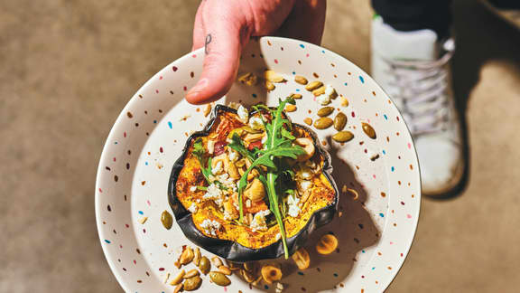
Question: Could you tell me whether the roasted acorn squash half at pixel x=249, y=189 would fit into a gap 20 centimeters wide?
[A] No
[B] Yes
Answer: B

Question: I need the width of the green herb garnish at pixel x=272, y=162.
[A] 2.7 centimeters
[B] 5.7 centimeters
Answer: B

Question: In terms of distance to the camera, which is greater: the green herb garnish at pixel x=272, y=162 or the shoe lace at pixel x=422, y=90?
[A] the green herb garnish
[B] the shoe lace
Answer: B

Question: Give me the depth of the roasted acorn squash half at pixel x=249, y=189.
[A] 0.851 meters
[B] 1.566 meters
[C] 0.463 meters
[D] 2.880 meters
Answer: C

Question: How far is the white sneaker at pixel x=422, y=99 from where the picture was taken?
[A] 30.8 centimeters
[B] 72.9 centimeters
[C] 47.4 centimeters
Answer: B

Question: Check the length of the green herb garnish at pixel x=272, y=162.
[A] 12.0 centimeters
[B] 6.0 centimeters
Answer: A

